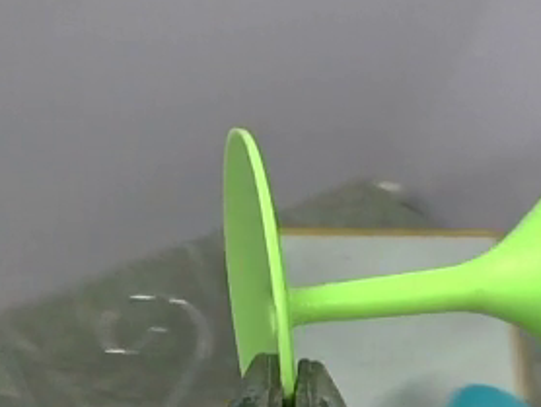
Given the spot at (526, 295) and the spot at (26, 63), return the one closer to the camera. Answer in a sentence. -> The nearer one is the spot at (526, 295).
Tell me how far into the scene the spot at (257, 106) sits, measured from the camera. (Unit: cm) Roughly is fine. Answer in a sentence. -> It's 83 centimetres away.
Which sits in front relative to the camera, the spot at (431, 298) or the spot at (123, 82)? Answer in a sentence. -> The nearer one is the spot at (431, 298).
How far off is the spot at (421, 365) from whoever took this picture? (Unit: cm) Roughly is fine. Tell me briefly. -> 77 centimetres, roughly.
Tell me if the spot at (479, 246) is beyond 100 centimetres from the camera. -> no
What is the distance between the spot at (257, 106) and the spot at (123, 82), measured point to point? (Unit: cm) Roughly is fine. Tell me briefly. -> Just about 18 centimetres.
